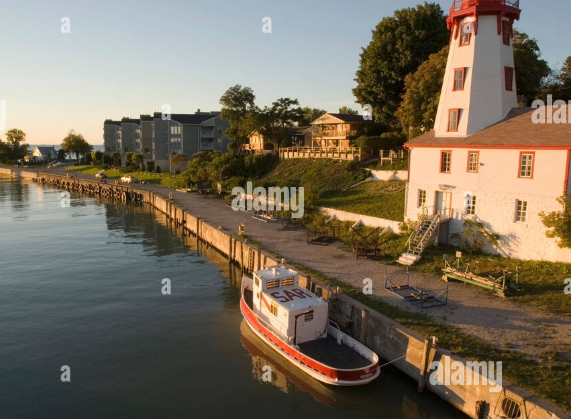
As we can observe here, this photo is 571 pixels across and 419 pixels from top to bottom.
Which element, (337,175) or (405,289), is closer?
(405,289)

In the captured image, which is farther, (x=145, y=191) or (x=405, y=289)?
(x=145, y=191)

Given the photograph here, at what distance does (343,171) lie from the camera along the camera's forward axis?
59125 millimetres

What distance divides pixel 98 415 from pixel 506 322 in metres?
19.1

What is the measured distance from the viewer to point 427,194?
35.8m

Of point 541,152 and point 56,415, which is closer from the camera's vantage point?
point 56,415

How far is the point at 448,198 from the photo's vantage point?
34.4 m

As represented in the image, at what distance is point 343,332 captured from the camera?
24.6m

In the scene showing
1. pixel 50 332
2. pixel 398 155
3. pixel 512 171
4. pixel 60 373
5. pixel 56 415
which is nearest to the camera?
pixel 56 415

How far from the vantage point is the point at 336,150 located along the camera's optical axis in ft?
211

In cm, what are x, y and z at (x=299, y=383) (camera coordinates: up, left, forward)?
(-841, -66, 2141)

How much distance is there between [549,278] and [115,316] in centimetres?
2635

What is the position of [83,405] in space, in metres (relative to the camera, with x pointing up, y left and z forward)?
(-8.43, 8.67, 18.65)

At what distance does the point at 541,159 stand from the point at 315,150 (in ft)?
137

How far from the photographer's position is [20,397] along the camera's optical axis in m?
19.2

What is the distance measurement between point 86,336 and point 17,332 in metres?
4.35

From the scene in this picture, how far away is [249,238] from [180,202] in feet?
88.3

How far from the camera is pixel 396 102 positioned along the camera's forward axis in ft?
216

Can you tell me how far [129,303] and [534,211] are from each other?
2720 centimetres

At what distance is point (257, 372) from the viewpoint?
22.1m

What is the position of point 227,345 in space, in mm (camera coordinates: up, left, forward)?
(-7620, 3242, 24796)

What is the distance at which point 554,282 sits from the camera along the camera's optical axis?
26215mm

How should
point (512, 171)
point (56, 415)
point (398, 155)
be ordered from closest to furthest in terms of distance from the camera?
point (56, 415)
point (512, 171)
point (398, 155)
